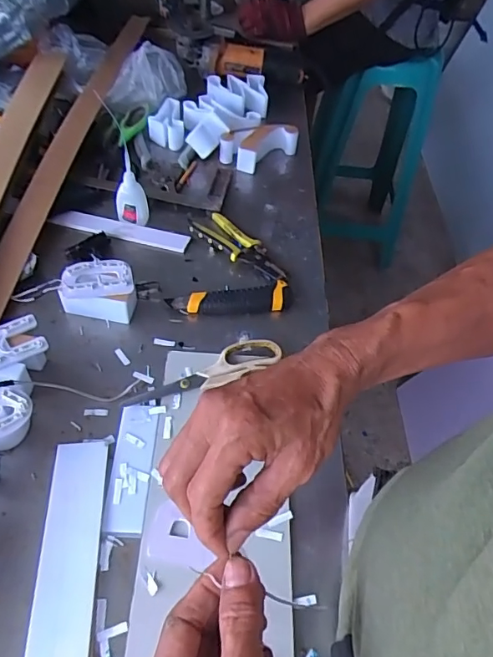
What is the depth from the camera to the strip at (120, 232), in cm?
69.9
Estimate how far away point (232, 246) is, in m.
0.684
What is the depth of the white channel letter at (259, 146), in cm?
83.1
